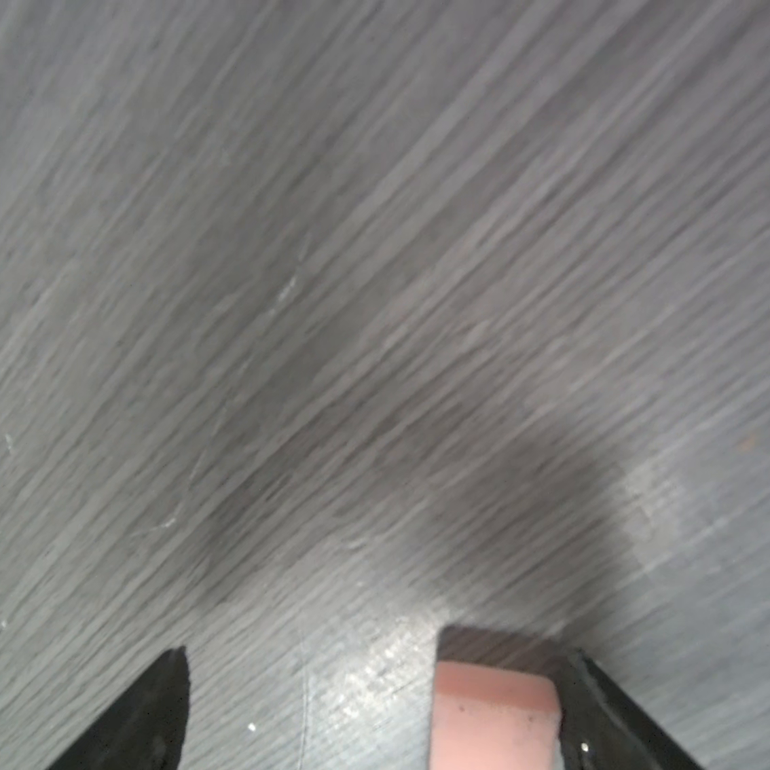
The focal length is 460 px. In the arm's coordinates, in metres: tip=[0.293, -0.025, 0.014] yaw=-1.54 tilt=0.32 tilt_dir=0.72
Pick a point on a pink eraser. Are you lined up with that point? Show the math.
Pink eraser: pixel (491, 739)
Where the gripper would land: (391, 653)
Offset right in the picture ≈ 0.022 m
Offset up in the picture ≈ -0.008 m
Picture right, in the arm's axes = (cos(yaw), sin(yaw)) = (cos(-1.54), sin(-1.54)) = (0.031, -1.000)
Picture up, in the arm's axes = (-sin(yaw), cos(yaw)) = (1.000, 0.031)
Move = offset right * picture right + offset up * picture up = 0.022 * (0.031, -1.000) + (-0.008) * (1.000, 0.031) = (-0.007, -0.022) m
Goal = tip + move = (0.293, -0.025) + (-0.007, -0.022) = (0.286, -0.047) m
Distance to move = sqrt((-0.007)^2 + (-0.022)^2) = 0.023 m
Lined up (within 0.02 m)? 0.023 >= 0.02, so no
